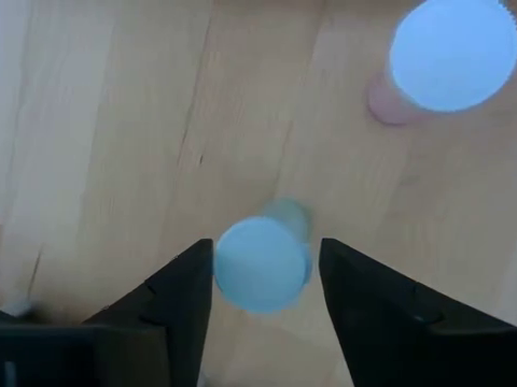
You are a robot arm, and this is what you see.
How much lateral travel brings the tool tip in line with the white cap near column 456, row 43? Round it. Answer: 4 cm right to line up with the white cap near column 456, row 43.
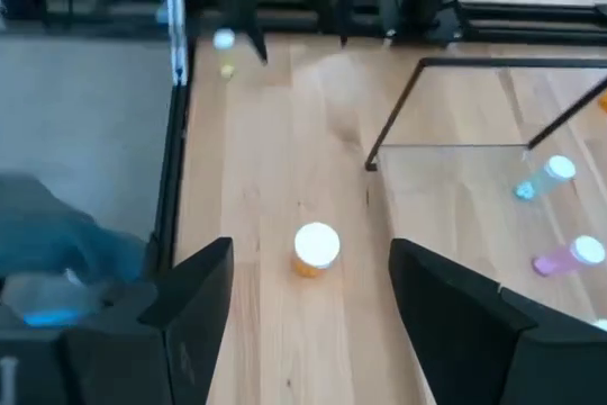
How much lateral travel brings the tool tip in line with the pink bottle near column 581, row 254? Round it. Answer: 27 cm right to line up with the pink bottle near column 581, row 254.
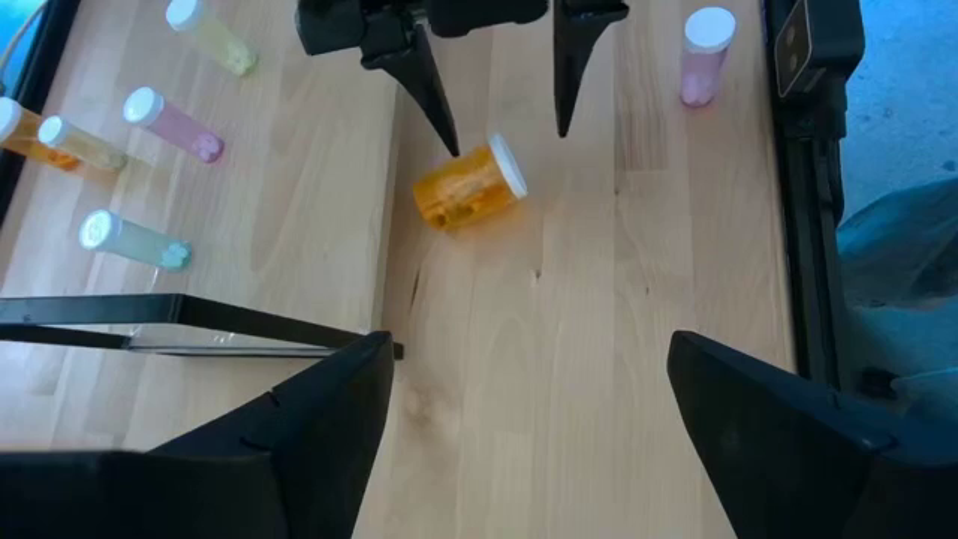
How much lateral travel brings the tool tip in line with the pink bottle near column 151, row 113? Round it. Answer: 23 cm left to line up with the pink bottle near column 151, row 113.
